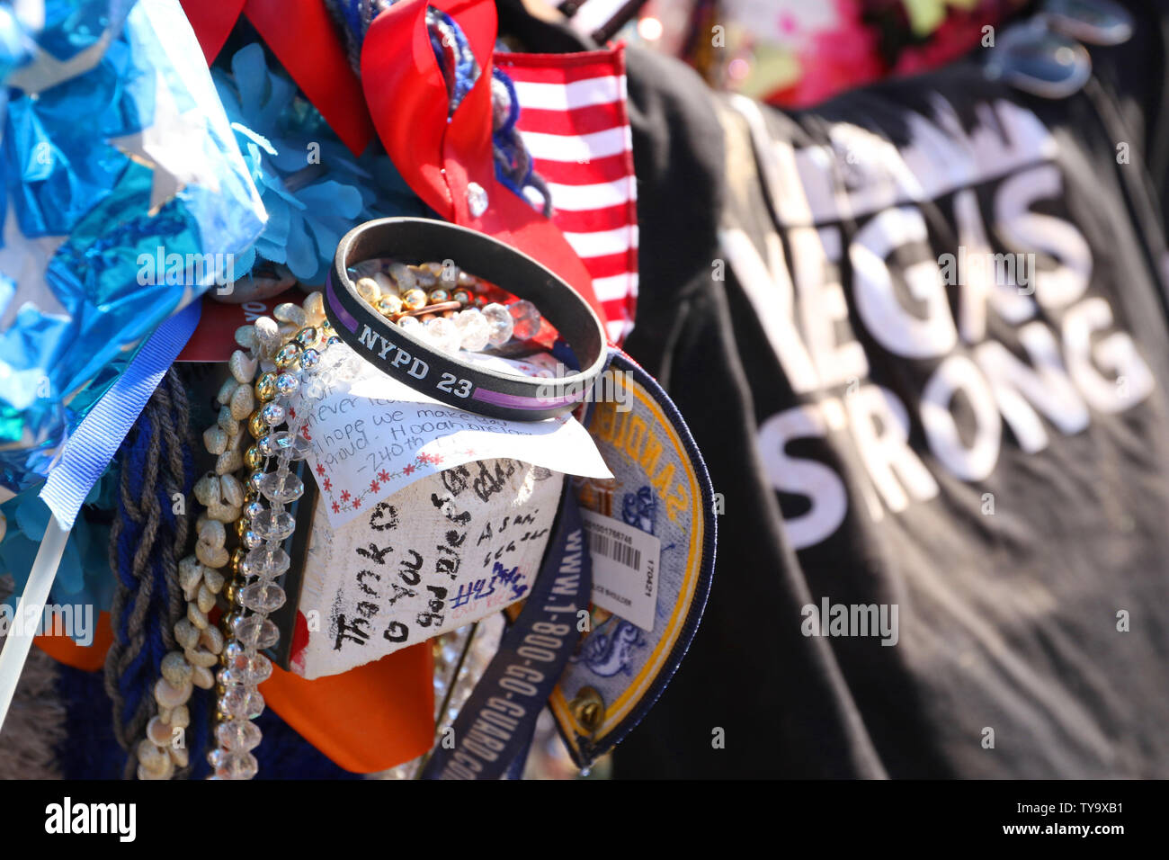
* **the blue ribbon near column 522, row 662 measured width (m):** 0.019
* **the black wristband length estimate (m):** 0.067
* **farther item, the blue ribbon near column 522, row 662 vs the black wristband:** blue ribbon
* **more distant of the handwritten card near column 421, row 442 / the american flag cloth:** american flag cloth
